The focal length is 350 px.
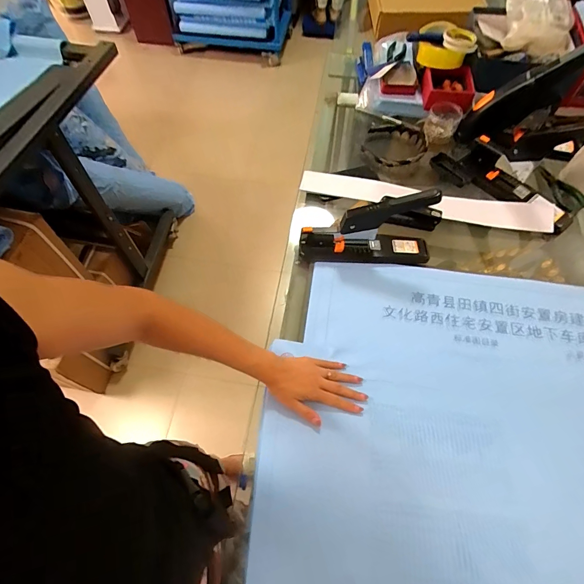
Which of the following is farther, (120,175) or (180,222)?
(180,222)

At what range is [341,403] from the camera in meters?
0.60

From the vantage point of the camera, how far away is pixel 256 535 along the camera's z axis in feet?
1.67

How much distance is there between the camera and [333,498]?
0.53 meters

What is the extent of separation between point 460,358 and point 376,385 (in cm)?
18.7

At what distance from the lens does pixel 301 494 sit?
53.2 centimetres

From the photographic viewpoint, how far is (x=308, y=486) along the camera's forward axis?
536 millimetres

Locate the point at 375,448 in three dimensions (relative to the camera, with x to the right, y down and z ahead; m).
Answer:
(0.137, 0.258, 0.556)

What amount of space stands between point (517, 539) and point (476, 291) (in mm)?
444

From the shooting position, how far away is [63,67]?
1141 mm

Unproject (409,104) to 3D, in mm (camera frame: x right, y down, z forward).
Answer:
(341, -540, 1058)

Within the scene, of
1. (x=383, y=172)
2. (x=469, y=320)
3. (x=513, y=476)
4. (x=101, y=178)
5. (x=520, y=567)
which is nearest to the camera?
(x=520, y=567)

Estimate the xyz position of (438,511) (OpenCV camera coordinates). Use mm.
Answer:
(217, 327, 499)

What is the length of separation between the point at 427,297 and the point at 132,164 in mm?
1859

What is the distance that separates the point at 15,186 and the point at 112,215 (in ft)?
1.07

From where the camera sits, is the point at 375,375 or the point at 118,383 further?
the point at 118,383

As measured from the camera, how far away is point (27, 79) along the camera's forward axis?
1148 mm

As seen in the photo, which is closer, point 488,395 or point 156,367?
point 488,395

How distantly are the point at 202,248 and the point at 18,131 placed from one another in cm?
119.9

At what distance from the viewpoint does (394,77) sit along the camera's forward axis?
1.04 m

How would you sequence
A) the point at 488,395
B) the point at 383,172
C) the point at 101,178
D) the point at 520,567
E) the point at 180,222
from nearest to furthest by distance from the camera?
the point at 520,567, the point at 488,395, the point at 383,172, the point at 101,178, the point at 180,222

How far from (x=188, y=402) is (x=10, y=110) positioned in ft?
3.97

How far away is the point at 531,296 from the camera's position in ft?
2.43
